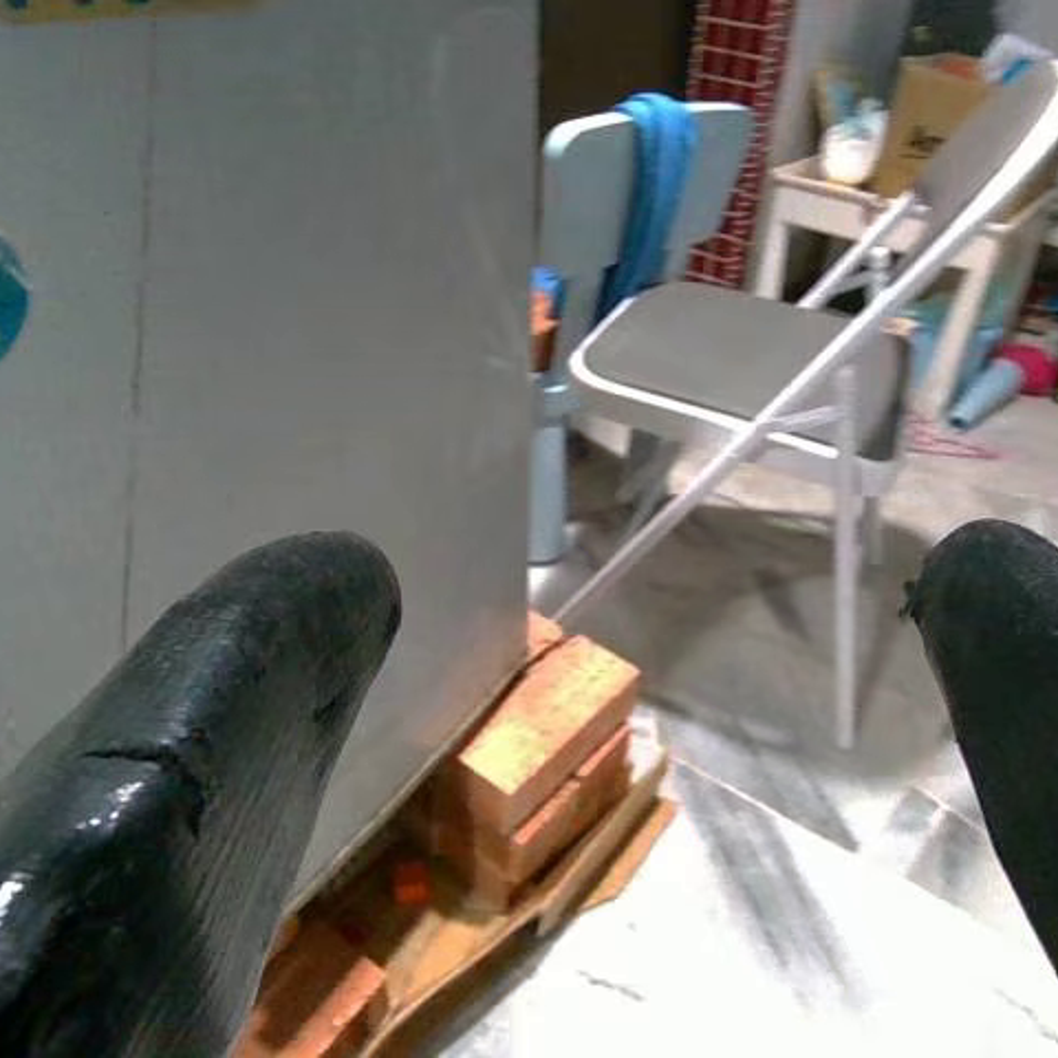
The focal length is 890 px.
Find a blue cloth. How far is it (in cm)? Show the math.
Location: (664, 122)
Edge pixels: (641, 289), (658, 93)
Apparent size = √((658 - 641)² + (289 - 93)²) = 197 px
Physical size ≈ 23.1 cm
Distance from the camera = focal length × physical size / apparent size = 890 × 23.1 / 197 = 104.4 cm
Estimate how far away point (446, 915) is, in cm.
85.9
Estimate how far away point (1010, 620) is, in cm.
8.4
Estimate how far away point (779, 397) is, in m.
0.868
